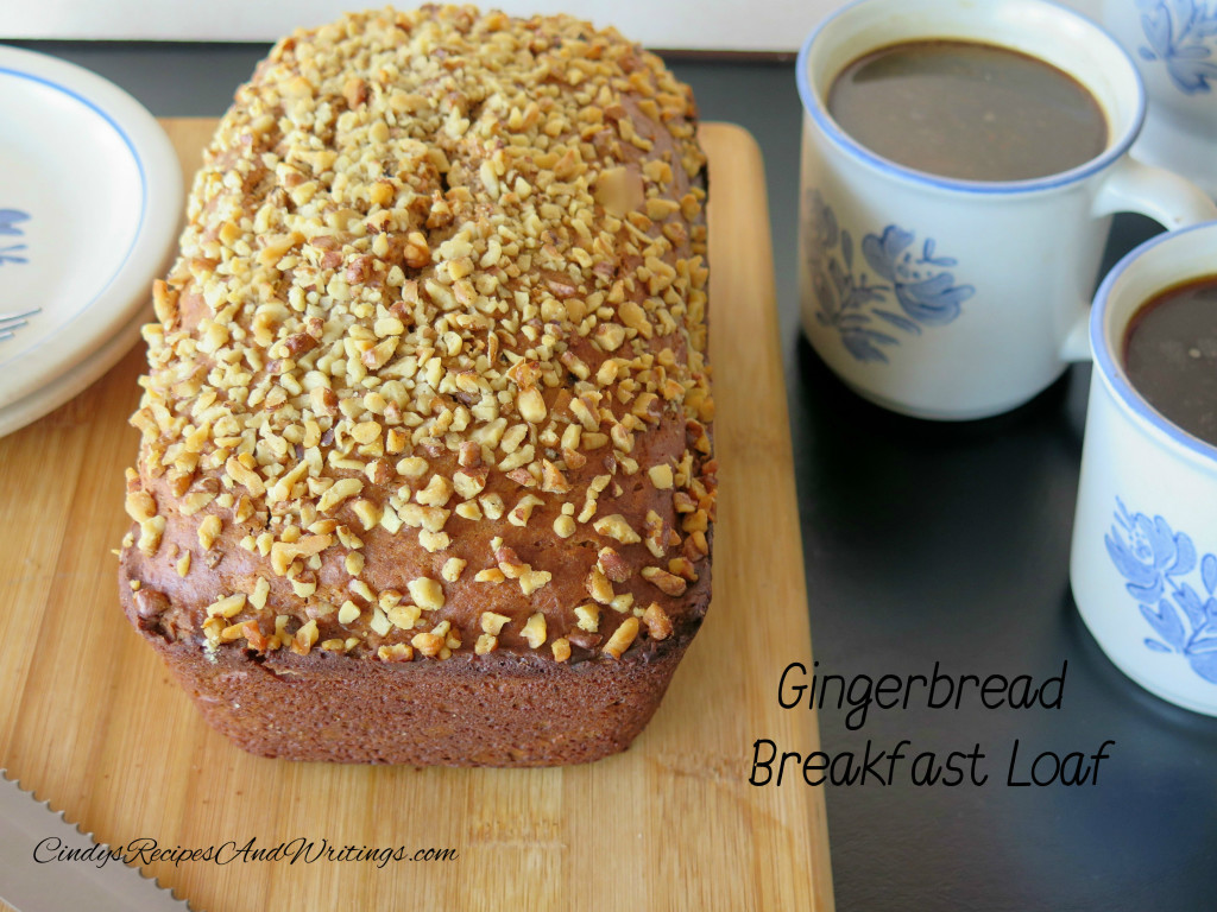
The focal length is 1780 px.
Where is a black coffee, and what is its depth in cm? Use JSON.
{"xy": [969, 112], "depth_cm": 47.4}
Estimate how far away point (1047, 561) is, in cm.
48.9
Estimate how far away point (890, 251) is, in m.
0.464
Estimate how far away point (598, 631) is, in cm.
39.8
